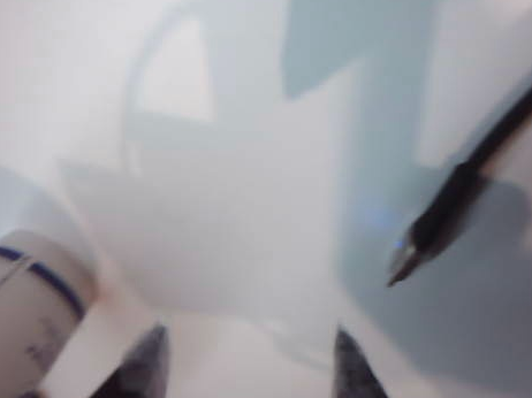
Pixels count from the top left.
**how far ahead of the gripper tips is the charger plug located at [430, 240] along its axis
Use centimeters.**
3.7 centimeters

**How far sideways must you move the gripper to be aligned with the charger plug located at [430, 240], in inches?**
Right 1.6 inches

